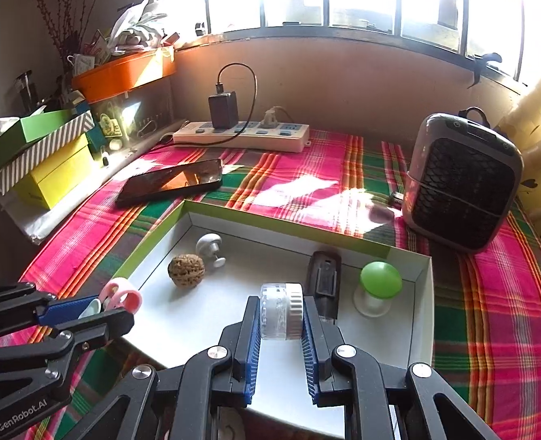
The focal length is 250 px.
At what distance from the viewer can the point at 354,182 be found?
32.4 cm

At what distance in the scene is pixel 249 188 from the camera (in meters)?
0.317

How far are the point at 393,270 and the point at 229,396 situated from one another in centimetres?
15.3

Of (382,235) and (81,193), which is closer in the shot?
(382,235)

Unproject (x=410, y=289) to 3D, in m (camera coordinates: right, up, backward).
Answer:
(0.123, -0.058, -0.188)

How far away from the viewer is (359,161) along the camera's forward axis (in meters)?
0.370

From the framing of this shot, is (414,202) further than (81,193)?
No

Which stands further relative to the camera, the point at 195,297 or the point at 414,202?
the point at 414,202

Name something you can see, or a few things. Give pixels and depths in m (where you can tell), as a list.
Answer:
- white hook [210,247]: 0.217 m
- walnut [185,270]: 0.193 m
- black lighter [323,284]: 0.177 m
- shallow box [421,294]: 0.167 m
- clear jar [282,311]
- green-capped knob [379,288]: 0.160 m

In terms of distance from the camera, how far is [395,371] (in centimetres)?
6.5

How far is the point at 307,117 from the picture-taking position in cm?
50.5

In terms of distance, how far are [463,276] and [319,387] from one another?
0.225m

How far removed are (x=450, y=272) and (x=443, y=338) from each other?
78 mm

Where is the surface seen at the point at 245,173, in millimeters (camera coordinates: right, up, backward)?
(-35, 65, -346)

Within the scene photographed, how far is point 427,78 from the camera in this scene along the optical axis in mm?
349

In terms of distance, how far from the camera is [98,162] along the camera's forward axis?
463 mm

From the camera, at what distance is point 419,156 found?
0.202 meters

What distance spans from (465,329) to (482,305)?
3.8 centimetres
